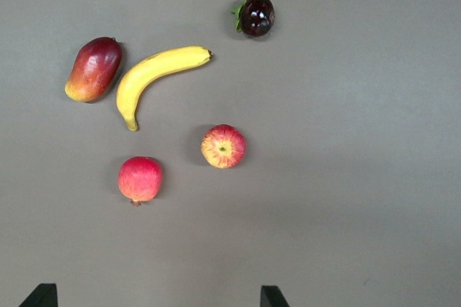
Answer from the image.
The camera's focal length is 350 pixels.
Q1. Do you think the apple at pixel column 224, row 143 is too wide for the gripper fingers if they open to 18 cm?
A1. no

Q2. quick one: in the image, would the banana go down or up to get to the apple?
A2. down

